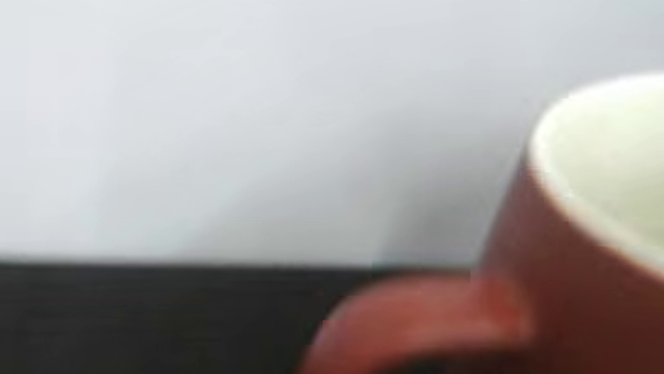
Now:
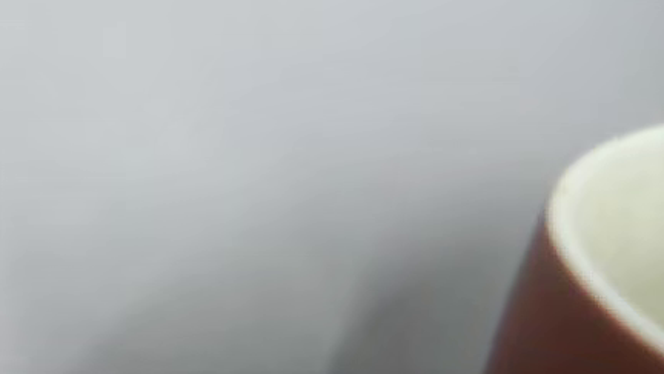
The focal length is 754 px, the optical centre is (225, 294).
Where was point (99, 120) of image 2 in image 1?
[181, 23]
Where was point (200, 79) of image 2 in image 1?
out of view
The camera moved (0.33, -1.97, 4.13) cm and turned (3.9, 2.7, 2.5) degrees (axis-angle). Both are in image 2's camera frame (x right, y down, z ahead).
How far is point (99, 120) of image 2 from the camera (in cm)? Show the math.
In image 1: (181, 23)
Lens distortion: small
Corrected for the turn = (181, 23) rotated by (-3.9, -2.7, -2.5) degrees = (136, 82)
Disparity in y = 82 - 120 = -38 px
Pixels from centre = 82 - 294 = -212 px
Depth = (focal length · move down - pixels from centre · move ahead) / disparity = (754 · (-1.97) - (-212) · 4.13) / (-38) = (-1485.38 - (-875.56)) / (-38) = -609.82 / (-38) = 16.0 cm
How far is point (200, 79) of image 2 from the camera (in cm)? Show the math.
In image 1: out of view, so can't triangulate
Depth by eye ≈ 15.9 cm
